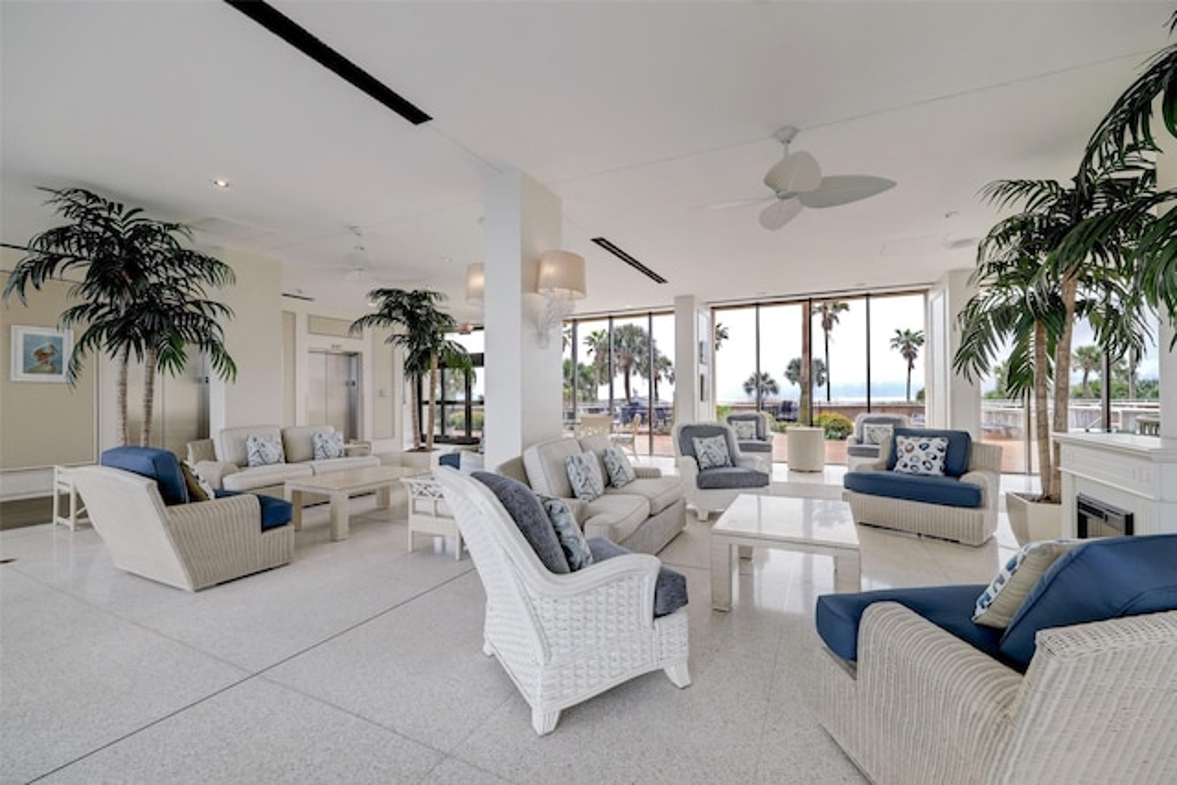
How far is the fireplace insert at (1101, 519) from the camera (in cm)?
304.7
